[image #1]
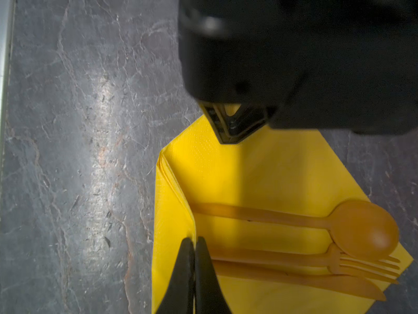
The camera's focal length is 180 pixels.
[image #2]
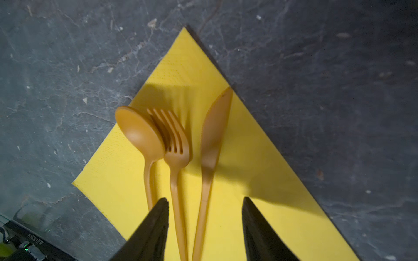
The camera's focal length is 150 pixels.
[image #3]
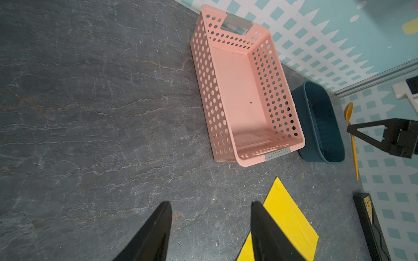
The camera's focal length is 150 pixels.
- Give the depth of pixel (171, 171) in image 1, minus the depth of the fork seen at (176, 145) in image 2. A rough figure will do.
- 29 mm
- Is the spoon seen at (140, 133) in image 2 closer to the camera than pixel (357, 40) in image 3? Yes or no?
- yes
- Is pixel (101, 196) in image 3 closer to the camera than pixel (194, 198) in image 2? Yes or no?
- no
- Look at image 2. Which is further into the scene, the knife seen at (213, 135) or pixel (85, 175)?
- pixel (85, 175)
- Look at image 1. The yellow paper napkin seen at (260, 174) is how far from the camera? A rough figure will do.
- 143 mm
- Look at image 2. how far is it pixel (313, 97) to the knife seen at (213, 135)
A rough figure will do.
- 57 mm
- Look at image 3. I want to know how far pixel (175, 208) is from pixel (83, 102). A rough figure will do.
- 211 mm
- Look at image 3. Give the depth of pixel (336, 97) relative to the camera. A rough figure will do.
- 740 mm
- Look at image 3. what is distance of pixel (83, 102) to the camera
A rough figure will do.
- 227 mm
